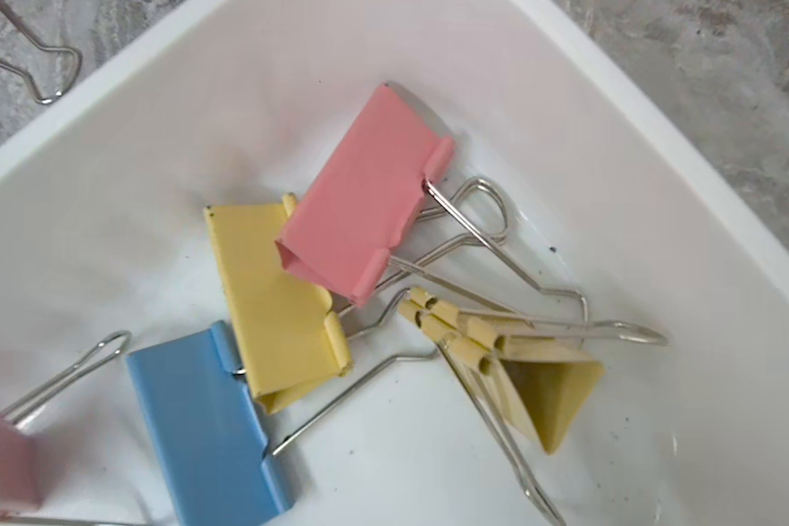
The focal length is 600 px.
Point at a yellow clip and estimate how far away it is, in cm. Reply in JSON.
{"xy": [292, 343], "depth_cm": 14.9}
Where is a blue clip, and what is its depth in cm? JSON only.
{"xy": [197, 402], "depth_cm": 15.7}
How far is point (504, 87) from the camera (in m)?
0.15
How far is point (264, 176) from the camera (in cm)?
16.5
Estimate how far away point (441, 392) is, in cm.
16.4
